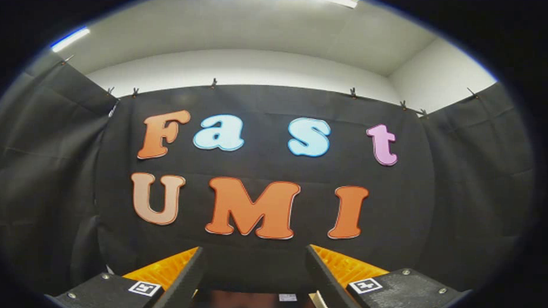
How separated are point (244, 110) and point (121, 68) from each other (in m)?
2.237

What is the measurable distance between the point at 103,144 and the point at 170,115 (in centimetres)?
49.6

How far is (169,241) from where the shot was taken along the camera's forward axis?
0.714 metres

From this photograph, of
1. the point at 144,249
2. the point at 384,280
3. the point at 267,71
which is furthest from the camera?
the point at 267,71

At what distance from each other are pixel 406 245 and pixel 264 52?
7.971 feet

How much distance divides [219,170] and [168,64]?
1832 millimetres

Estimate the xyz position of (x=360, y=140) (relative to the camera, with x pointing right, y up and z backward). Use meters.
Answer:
(0.453, 0.096, -0.938)

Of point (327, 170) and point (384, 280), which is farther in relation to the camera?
point (327, 170)

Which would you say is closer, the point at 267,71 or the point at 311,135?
the point at 311,135

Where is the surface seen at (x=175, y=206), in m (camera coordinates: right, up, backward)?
(-0.452, -0.263, -0.771)

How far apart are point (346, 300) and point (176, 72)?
2260mm

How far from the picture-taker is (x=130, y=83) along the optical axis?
1.604m

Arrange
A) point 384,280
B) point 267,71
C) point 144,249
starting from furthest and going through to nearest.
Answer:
point 267,71 → point 144,249 → point 384,280

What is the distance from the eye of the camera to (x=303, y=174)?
2.788 feet

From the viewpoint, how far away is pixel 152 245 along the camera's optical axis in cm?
70.3

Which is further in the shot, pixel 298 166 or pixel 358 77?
pixel 358 77

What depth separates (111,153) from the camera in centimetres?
82.6

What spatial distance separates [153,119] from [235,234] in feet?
2.786

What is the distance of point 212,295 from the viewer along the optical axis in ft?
1.602

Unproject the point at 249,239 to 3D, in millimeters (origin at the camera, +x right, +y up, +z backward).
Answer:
(-100, -415, -739)

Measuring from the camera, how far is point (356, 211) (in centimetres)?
80.8

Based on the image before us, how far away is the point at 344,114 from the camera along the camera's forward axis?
3.249 feet

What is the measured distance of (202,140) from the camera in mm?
888
